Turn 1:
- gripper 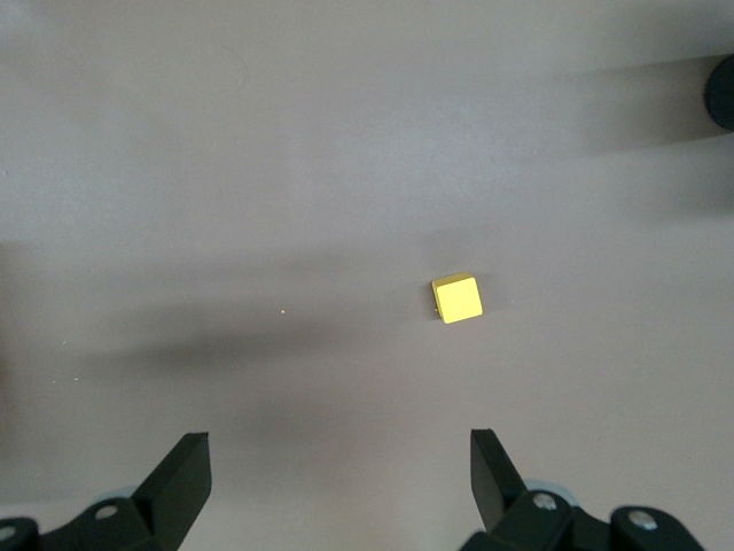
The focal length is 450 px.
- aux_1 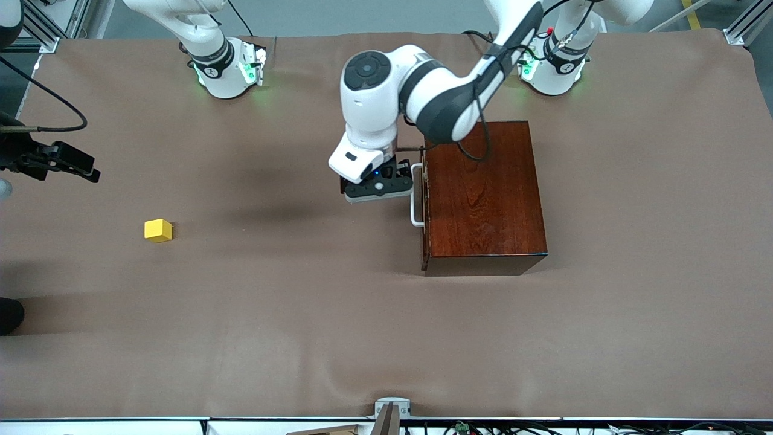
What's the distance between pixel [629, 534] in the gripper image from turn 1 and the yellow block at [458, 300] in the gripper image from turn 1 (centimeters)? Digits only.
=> 46.6
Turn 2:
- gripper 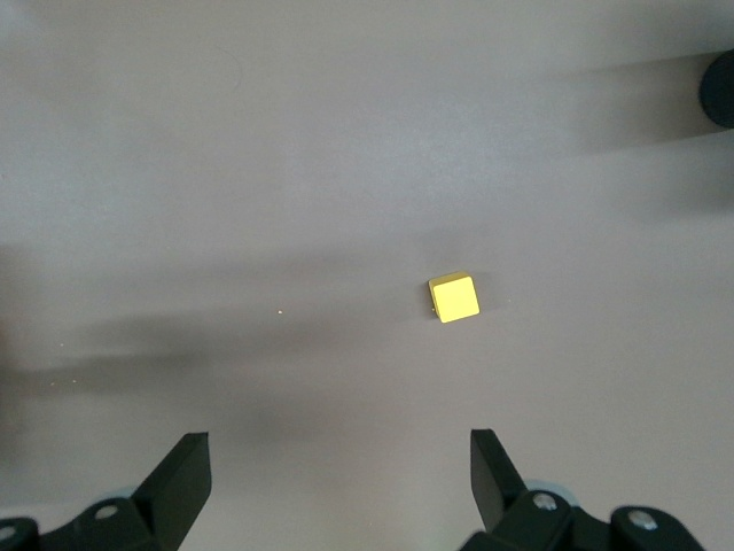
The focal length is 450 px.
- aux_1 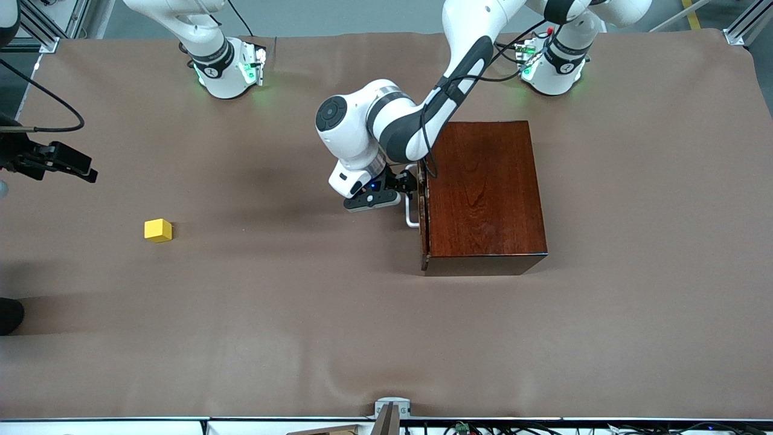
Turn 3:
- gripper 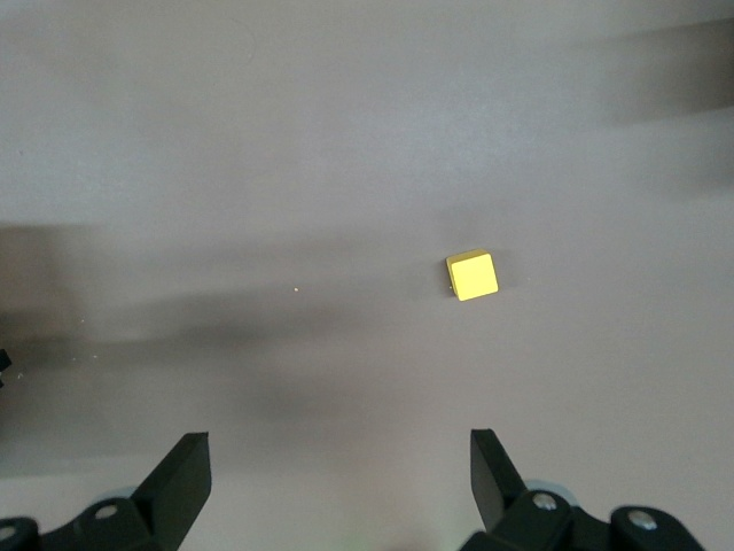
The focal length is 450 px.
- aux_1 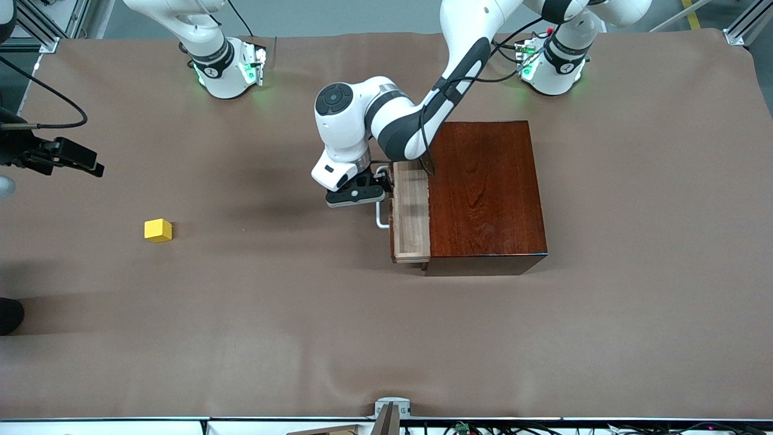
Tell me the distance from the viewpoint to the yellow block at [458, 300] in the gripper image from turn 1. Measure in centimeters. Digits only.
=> 55.4
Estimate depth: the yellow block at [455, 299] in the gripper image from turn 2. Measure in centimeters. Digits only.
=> 55.5
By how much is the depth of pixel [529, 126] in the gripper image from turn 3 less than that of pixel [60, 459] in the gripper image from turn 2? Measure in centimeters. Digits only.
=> 10.0
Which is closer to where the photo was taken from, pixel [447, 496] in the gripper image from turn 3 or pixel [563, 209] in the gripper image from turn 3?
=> pixel [563, 209] in the gripper image from turn 3
